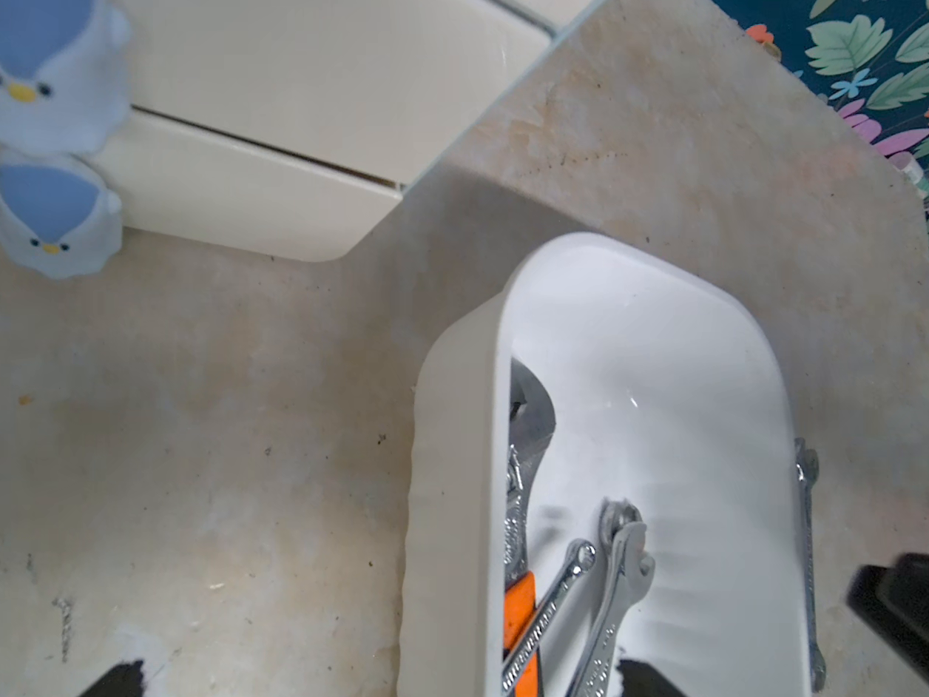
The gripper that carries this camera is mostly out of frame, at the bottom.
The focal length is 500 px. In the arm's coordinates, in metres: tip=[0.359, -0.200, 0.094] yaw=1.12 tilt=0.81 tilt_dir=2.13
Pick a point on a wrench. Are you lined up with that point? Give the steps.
Wrench: pixel (628, 565)
Going straight down, the gripper lands at: (276, 613)
Error right in the picture ≈ 0.158 m
Error up in the picture ≈ 0.008 m
Picture right, in the arm's axes = (cos(yaw), sin(yaw)) = (cos(1.12), sin(1.12)) = (0.436, 0.900)
Picture up, in the arm's axes = (-sin(yaw), cos(yaw)) = (-0.900, 0.436)
Move = error right × picture right + error up × picture up = 0.158 × (0.436, 0.900) + 0.008 × (-0.900, 0.436) = (0.062, 0.146) m
Goal = tip + move = (0.359, -0.200) + (0.062, 0.146) = (0.421, -0.054) m
Length of the move = √(0.062² + 0.146²) = 0.159 m
Lined up (within 0.02 m)? 0.159 ≥ 0.02, so no
